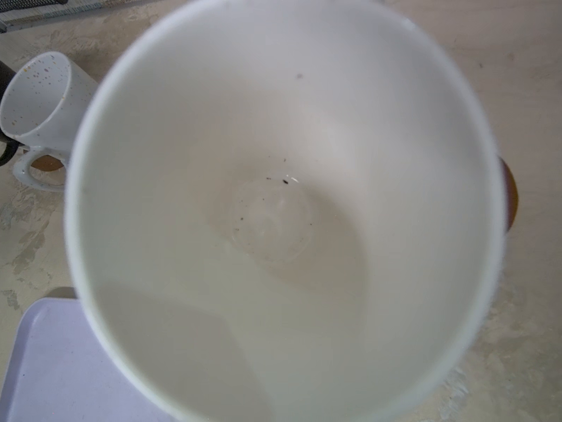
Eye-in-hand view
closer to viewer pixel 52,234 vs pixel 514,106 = pixel 514,106
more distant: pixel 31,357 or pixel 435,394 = pixel 31,357
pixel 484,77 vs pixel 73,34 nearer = pixel 484,77
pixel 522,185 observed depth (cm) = 21
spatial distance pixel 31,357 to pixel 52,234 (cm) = 13
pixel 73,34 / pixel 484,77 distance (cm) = 61
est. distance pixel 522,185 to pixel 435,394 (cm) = 17
